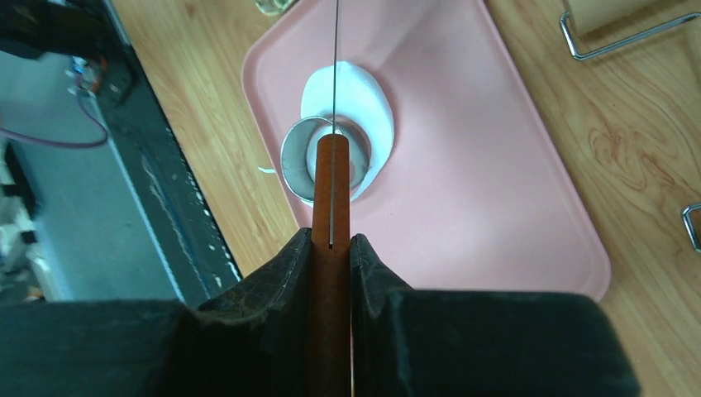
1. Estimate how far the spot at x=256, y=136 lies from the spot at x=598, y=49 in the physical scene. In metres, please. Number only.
0.294
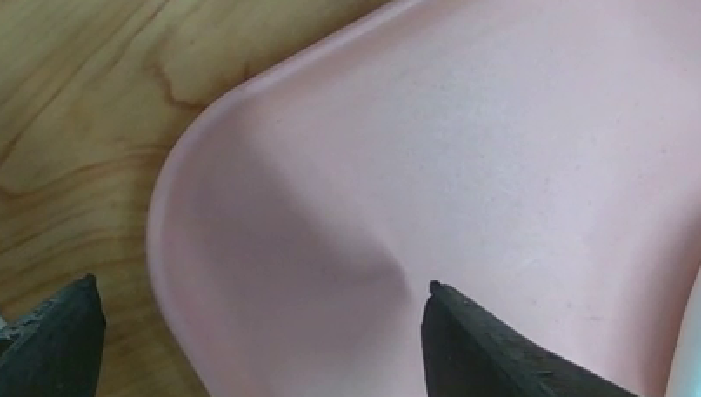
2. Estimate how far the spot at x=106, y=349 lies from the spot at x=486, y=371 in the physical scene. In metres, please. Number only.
0.085
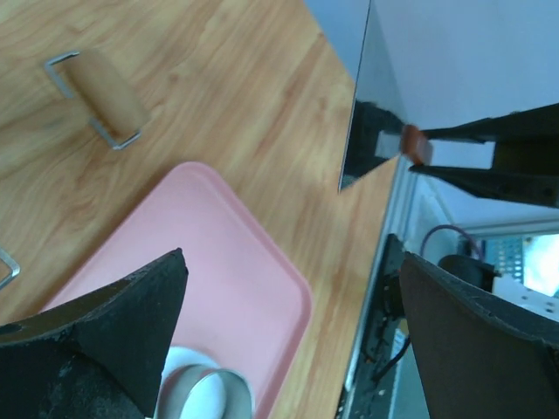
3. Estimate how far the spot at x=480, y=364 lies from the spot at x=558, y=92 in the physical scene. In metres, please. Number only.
0.628
